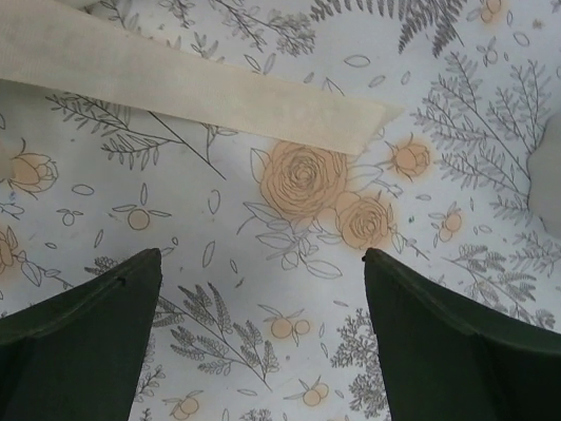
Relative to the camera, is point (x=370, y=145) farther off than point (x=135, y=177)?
Yes
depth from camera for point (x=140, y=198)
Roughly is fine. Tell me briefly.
Around 175 mm.
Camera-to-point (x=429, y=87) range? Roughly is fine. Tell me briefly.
Roughly 201 mm from the viewpoint.
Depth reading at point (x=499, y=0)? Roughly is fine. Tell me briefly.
The camera is 201 mm from point (x=499, y=0).
